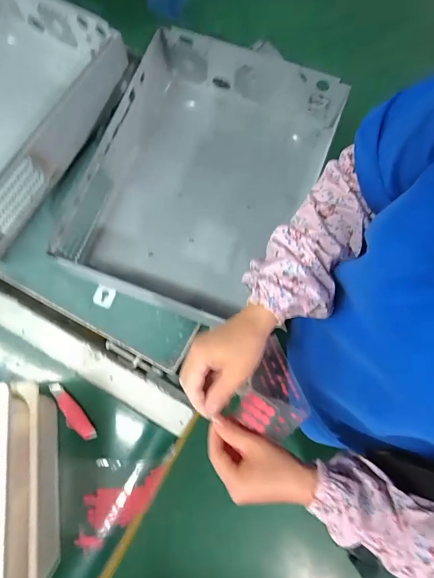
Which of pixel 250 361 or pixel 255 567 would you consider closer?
pixel 250 361

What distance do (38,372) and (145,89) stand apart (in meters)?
0.50

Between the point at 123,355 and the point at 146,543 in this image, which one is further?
the point at 146,543

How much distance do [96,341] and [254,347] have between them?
0.34m

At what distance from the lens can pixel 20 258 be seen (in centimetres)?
61.3

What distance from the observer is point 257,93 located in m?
0.64

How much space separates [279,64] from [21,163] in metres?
0.45

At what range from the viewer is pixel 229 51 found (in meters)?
0.58

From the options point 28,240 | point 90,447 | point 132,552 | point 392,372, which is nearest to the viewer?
point 392,372

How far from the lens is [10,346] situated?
0.58m

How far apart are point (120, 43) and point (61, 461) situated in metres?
0.67

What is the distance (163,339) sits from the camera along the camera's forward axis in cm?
58.6

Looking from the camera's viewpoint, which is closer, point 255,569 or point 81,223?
point 81,223

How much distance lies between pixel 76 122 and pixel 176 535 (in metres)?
1.40

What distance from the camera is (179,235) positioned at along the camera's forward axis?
24.41 inches

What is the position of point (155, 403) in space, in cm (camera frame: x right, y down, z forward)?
(-9.6, 17.9, 55.7)

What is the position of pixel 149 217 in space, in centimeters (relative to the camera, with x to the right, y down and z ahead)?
(-11.7, -12.5, 62.0)

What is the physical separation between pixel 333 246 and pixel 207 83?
1.505 ft

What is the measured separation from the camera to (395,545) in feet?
0.99

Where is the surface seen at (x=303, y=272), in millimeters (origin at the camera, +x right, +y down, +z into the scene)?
(85, -16, 351)

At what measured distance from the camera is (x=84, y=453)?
553 millimetres

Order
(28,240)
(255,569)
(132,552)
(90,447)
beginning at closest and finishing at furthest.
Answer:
(90,447), (28,240), (132,552), (255,569)

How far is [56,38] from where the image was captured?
27.56 inches
